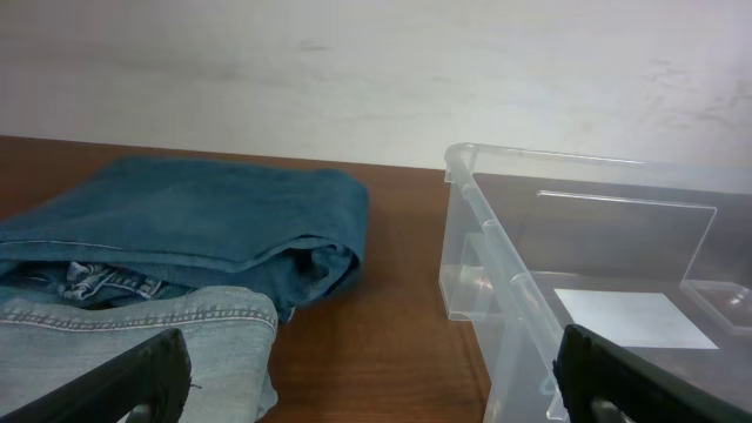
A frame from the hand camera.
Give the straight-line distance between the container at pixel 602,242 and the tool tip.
38.1 centimetres
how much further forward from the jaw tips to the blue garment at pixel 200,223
22.8 centimetres
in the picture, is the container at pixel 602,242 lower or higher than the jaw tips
Higher
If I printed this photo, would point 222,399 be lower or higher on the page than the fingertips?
Lower
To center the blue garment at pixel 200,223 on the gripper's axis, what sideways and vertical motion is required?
Left: 15.7 centimetres / down: 8.5 centimetres
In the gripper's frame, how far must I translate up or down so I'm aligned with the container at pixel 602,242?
Down: 13.0 centimetres
